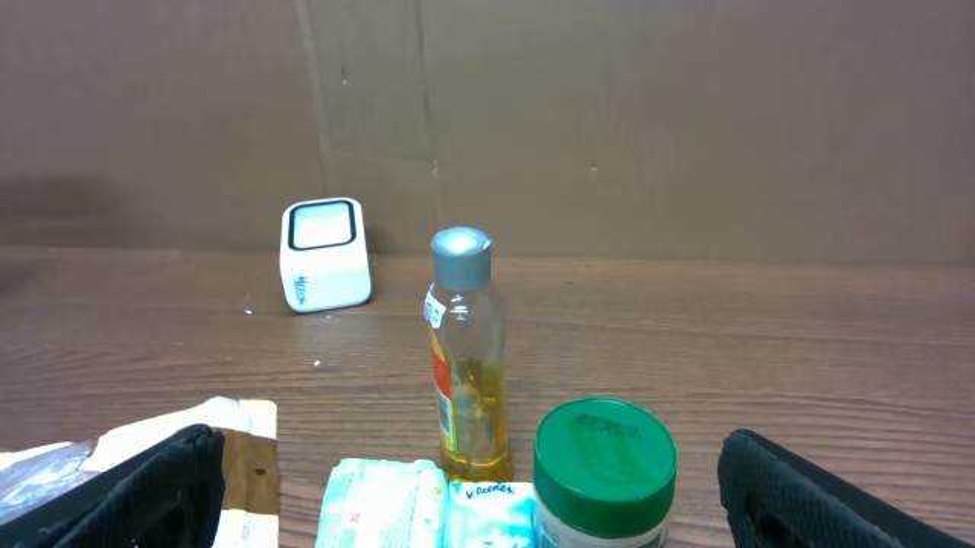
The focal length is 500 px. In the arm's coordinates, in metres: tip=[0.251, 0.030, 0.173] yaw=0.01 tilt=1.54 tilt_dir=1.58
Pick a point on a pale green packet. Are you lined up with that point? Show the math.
Pale green packet: at (384, 503)
Where the gripper would land if lowered straight down: below the image
Gap right in the image: about -0.062 m
Gap up in the image: about 0.118 m
Image right, in the arm's axes = (cos(yaw), sin(yaw)) = (cos(0.01), sin(0.01)) = (1.000, 0.010)
Image up, in the arm's axes = (-sin(yaw), cos(yaw)) = (-0.010, 1.000)
Move = gap right * image right + gap up * image up = -0.062 * (1.000, 0.010) + 0.118 * (-0.010, 1.000) = (-0.063, 0.117) m
Target = tip + move = (0.251, 0.030) + (-0.063, 0.117) = (0.188, 0.147) m
Distance to move = sqrt((-0.063)^2 + 0.117^2) = 0.133 m
Lined up (within 0.02 m)? 0.133 >= 0.02, so no
